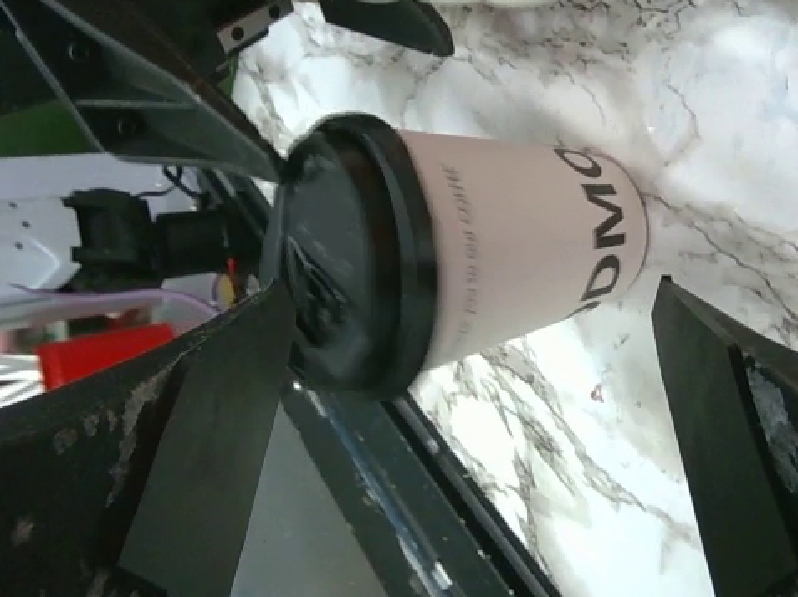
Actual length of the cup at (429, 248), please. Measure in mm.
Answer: 129 millimeters
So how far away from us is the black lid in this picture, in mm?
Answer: 177 millimeters
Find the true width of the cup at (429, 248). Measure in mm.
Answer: 71 millimeters
